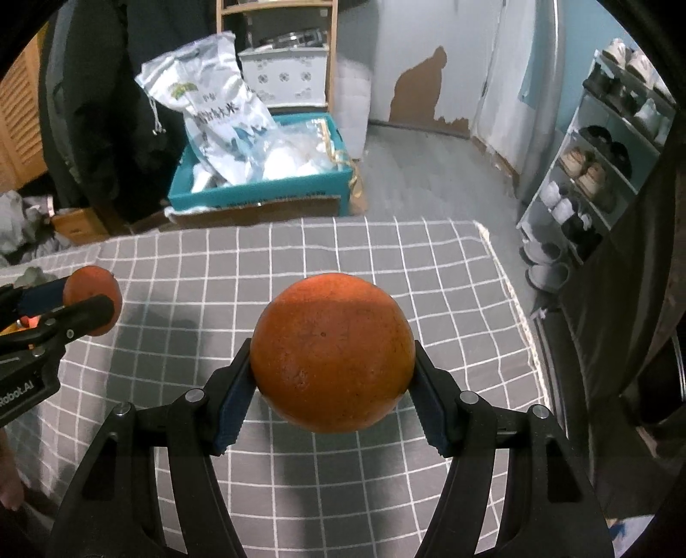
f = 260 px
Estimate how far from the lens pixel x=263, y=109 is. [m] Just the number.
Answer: 0.506
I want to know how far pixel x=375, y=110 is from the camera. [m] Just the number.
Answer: 1.315
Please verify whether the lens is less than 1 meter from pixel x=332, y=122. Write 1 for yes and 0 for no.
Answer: 1
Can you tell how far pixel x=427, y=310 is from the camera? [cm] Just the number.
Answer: 28.4
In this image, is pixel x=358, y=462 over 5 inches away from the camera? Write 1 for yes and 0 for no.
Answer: 1
